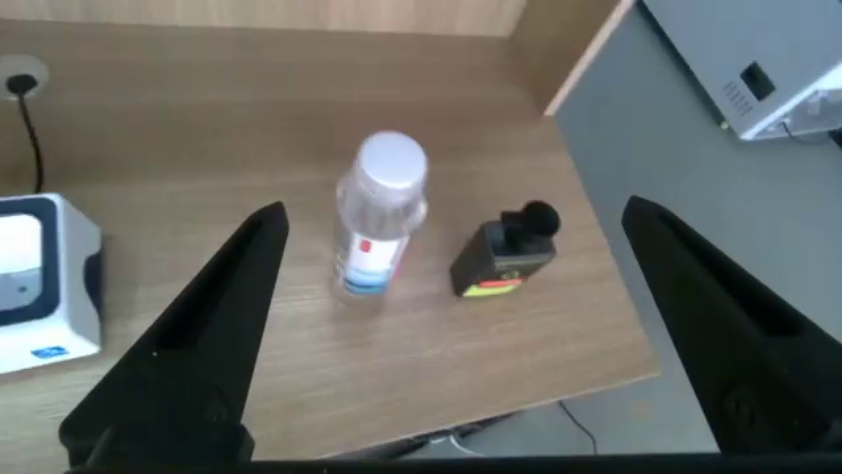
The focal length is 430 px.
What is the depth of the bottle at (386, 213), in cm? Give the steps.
Actual size ~ 5.6 cm
Endpoints: (336, 212), (426, 214)
Size in pixels = sqrt((426 - 336)**2 + (214 - 212)**2) = 90 px
Distance from the camera = focal length * actual size / size in pixels = 430 * 5.6 / 90 = 26.8 cm
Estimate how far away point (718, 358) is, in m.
0.082
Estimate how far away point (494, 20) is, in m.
0.586
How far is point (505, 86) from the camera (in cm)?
58.6
